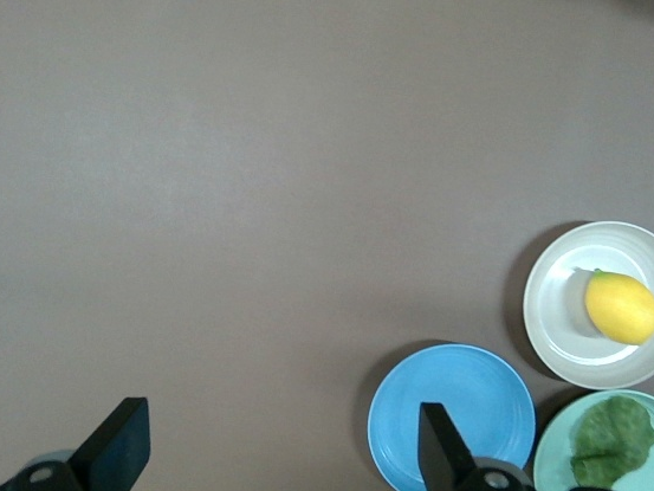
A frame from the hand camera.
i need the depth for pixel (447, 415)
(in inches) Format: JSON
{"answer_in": 5.5}

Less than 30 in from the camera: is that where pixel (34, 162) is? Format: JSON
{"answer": true}

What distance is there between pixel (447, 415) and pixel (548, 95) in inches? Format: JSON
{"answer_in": 20.6}

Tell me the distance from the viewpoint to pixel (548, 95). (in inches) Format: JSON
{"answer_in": 21.7}

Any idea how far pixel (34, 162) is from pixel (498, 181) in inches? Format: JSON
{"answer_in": 21.6}

